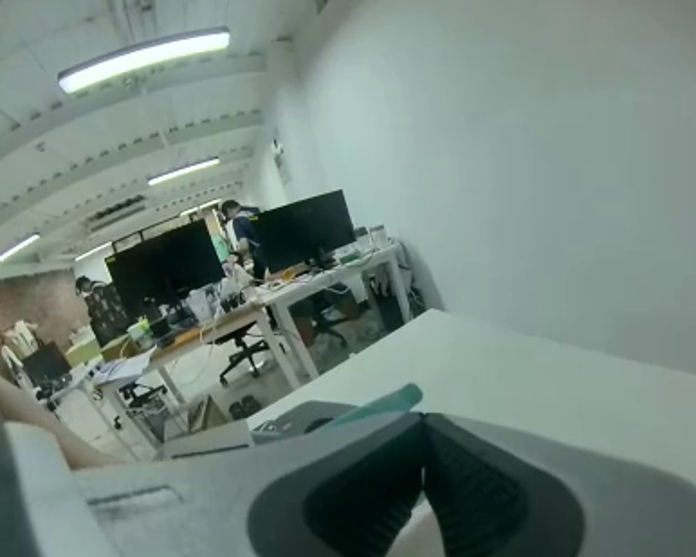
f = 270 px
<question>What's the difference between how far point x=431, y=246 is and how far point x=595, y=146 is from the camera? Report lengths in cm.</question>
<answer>99.5</answer>
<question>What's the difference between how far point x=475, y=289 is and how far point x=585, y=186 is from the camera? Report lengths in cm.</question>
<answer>72.8</answer>
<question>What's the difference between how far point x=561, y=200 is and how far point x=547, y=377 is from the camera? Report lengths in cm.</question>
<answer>45.3</answer>
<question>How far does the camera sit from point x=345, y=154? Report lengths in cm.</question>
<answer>206.0</answer>
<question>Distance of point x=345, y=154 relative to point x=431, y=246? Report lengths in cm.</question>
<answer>105.7</answer>
